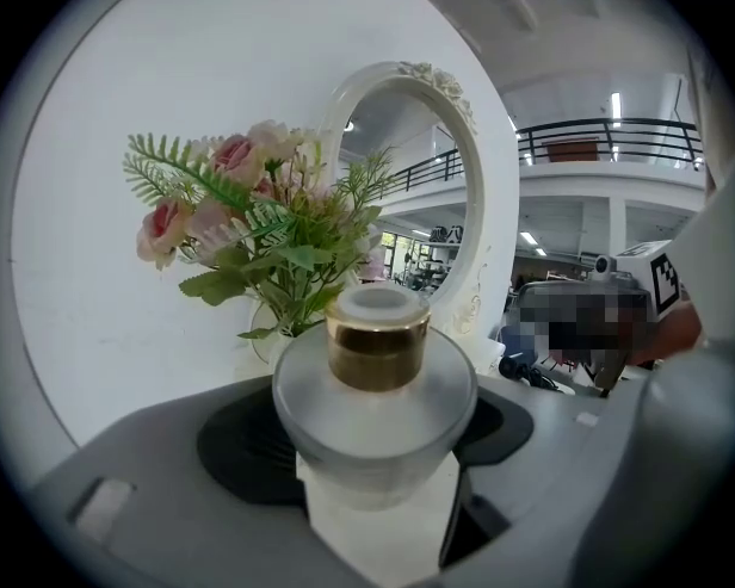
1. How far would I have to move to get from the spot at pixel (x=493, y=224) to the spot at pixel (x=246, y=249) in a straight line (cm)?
67.8 cm
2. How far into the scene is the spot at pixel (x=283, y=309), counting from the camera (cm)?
15.9 cm
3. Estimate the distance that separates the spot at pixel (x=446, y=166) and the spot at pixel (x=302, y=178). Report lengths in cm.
466.6 cm
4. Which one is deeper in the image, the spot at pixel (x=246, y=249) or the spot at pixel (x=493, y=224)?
the spot at pixel (x=493, y=224)
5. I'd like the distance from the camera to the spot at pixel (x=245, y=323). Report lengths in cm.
25.1 cm
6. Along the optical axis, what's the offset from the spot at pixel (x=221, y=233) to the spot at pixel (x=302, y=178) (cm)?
3.0 cm
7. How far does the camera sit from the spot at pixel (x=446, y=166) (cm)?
335.1 cm
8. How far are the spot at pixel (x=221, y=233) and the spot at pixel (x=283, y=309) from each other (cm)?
9.1 cm
